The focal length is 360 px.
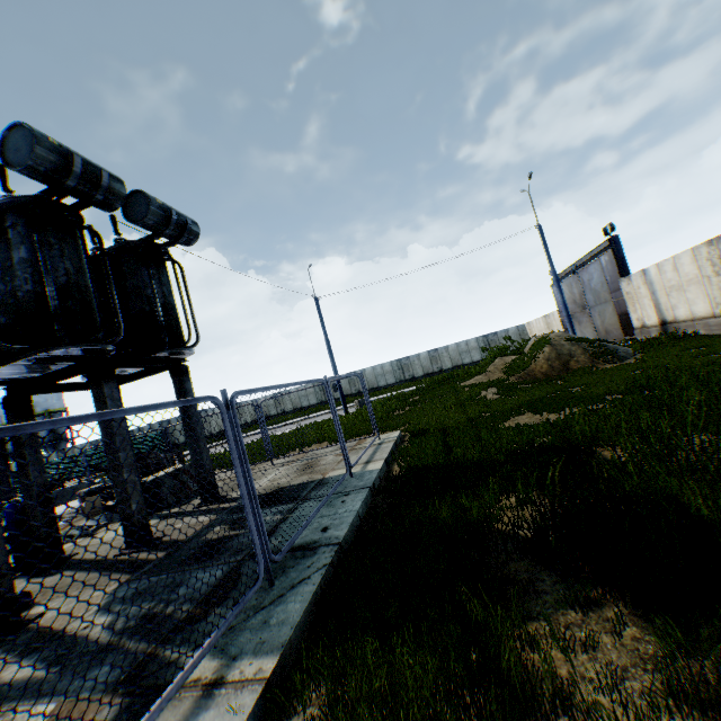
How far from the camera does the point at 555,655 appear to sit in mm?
2379

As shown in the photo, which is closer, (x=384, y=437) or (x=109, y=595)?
(x=109, y=595)

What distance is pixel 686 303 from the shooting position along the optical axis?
15.7 m

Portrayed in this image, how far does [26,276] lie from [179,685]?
7.06 meters

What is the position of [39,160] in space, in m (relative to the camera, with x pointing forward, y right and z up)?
(6.01, -5.34, 3.33)

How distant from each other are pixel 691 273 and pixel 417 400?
12525mm

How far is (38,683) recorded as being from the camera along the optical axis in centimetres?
333

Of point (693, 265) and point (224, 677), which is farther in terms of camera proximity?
point (693, 265)

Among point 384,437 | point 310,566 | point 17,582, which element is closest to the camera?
point 310,566

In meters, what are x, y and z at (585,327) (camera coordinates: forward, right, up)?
(27.02, 16.84, 2.49)

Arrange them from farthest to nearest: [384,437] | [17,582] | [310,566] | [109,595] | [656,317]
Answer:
[656,317]
[384,437]
[17,582]
[109,595]
[310,566]

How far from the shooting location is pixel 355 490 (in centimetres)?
661

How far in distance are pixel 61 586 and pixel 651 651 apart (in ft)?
25.3

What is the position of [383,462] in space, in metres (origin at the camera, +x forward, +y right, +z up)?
(8.18, 0.52, -2.31)

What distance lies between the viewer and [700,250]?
1420cm

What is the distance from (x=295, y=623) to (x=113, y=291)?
7154 mm

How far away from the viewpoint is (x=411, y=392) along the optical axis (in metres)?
18.9

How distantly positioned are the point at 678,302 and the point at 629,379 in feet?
31.9

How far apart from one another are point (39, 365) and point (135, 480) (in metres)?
2.82

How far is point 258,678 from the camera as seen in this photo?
2641mm

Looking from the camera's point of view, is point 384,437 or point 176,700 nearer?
point 176,700

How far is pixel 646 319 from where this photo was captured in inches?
747

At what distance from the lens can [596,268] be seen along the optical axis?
2297cm
